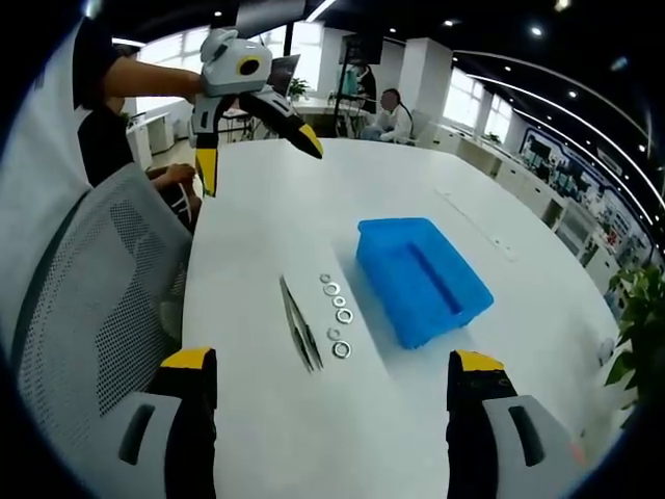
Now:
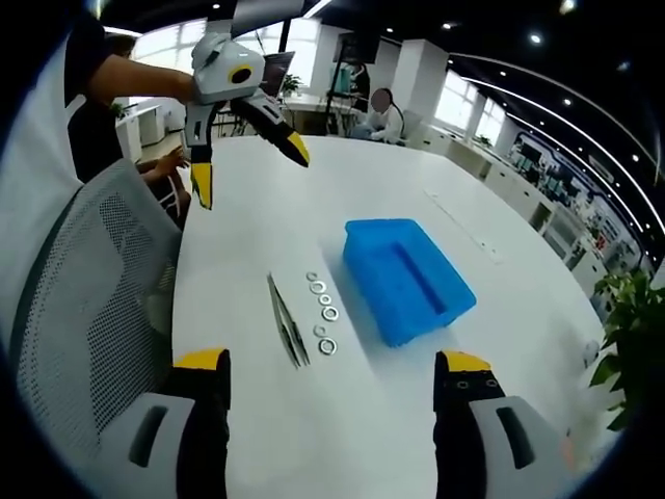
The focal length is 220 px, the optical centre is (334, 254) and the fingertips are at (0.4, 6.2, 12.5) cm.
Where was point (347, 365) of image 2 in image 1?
[362, 368]
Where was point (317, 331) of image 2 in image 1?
[331, 333]
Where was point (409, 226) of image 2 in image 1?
[424, 225]
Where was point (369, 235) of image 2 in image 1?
[383, 235]
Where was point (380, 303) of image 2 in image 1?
[395, 304]
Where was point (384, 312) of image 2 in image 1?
[400, 313]
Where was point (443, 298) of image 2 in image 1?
[459, 298]
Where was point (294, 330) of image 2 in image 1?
[307, 333]
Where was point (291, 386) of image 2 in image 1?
[304, 389]
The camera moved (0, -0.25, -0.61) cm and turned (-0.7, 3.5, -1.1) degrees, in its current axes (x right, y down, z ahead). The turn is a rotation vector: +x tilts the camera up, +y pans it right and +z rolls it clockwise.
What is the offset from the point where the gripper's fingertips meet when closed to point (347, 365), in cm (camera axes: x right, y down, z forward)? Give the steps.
Same point in image 1: (362, 368)
Lens distortion: small
Without the rotation = (362, 368) rotated by (0.7, -3.5, 1.1) degrees = (346, 364)
Shift in x = 346 − 347 = -1 px, too small to triangulate
Estimated depth ≈ 20.6 cm
Right of the camera ≈ 1.4 cm
Down from the camera ≈ 11.4 cm
Offset = (right, down, depth) − fingertips = (1.4, 11.4, 20.6) − (0.4, 6.2, 12.5) = (1.0, 5.2, 8.1) cm
Between the fingers? no
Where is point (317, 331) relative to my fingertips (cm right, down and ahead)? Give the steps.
Same point in image 1: (331, 333)
Lens distortion: small
Without the rotation = (331, 333) rotated by (0.7, -3.5, 1.1) degrees = (316, 330)
Shift in x = 316 − 317 = -1 px, too small to triangulate
Estimated depth ≈ 22.9 cm
Right of the camera ≈ -1.8 cm
Down from the camera ≈ 8.3 cm
Offset = (right, down, depth) − fingertips = (-1.8, 8.3, 22.9) − (0.4, 6.2, 12.5) = (-2.2, 2.1, 10.4) cm
Between the fingers? no
